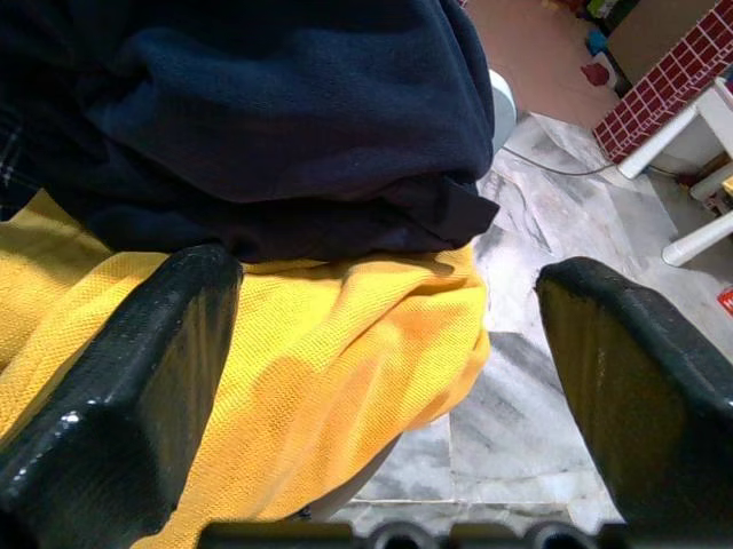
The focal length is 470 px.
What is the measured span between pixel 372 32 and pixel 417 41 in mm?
14

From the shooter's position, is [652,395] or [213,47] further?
[213,47]

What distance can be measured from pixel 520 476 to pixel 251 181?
37.62 inches

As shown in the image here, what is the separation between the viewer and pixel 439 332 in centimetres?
19.0

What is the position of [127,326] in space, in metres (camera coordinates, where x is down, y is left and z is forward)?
(0.008, 0.033, 0.065)

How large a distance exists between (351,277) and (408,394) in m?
0.051

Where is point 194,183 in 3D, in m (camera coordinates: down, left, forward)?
(-0.027, 0.052, 0.142)

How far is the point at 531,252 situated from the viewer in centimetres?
131.7

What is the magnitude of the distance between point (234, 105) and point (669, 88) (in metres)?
1.895

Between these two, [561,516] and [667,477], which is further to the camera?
[561,516]

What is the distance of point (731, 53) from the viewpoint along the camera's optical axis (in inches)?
55.96

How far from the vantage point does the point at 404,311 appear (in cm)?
18.1

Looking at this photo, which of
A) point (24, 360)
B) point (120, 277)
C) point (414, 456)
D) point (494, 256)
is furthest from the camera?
point (494, 256)

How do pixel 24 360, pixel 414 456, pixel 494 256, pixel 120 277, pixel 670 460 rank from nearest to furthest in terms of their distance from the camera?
pixel 670 460 → pixel 24 360 → pixel 120 277 → pixel 414 456 → pixel 494 256

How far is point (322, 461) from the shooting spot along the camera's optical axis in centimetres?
16.6

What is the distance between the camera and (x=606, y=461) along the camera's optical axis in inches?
3.12

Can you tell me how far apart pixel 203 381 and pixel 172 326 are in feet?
0.061

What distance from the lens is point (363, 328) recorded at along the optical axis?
16.2cm

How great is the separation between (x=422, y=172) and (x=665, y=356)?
0.113 meters

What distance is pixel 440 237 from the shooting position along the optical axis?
0.662 feet

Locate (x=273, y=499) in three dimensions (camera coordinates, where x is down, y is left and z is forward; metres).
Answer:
(0.075, 0.030, 0.153)

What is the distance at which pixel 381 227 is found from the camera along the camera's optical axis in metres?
0.185

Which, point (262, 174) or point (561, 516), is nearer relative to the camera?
point (262, 174)
